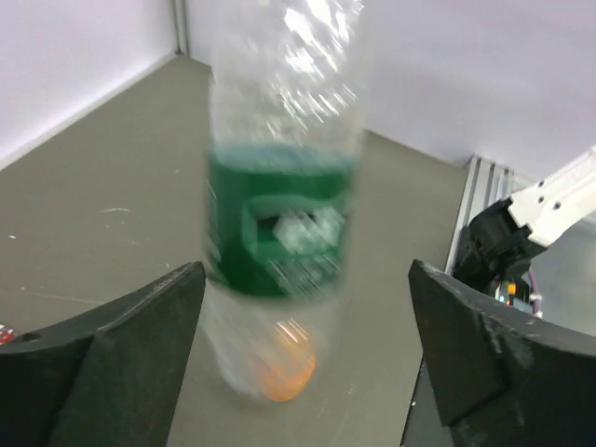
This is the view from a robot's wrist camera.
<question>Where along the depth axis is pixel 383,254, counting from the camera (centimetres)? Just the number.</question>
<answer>59.1</answer>
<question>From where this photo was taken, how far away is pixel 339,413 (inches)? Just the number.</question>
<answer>17.2</answer>
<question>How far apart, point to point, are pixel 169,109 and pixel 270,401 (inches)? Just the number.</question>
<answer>22.9</answer>
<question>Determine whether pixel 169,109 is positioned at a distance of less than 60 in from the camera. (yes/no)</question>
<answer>Yes</answer>
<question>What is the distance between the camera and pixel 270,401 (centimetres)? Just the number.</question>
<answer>43.1</answer>
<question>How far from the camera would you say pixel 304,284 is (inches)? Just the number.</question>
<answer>5.5</answer>
